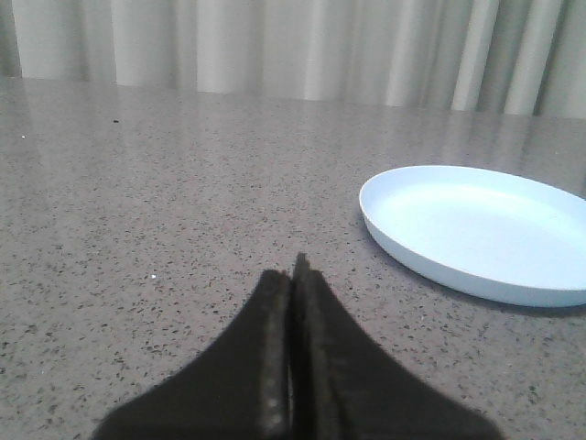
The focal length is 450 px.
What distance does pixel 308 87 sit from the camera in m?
0.725

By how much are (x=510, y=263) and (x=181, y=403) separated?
0.927ft

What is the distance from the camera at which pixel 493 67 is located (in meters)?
0.707

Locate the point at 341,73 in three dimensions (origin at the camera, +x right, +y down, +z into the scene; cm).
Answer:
(7.7, -20.2, 72.1)

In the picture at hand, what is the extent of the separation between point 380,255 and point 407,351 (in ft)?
0.286

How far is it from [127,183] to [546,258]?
0.323 m

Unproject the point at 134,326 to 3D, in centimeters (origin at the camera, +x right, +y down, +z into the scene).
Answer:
(-7.8, 6.2, 22.2)

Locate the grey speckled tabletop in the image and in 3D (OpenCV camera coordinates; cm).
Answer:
(166,230), at (-8.8, 2.1, 31.1)

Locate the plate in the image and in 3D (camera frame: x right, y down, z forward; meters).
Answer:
[476,230], at (0.136, 0.023, 0.336)

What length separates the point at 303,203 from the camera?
362 mm

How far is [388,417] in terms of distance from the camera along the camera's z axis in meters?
0.060

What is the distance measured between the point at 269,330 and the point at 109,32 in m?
0.750

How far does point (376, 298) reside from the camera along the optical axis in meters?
0.254

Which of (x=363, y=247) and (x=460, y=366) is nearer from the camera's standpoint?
(x=460, y=366)

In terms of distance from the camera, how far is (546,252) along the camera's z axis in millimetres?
311

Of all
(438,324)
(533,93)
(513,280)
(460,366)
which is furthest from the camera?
(533,93)

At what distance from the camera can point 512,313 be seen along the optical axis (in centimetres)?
24.8

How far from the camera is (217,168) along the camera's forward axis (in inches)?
16.74
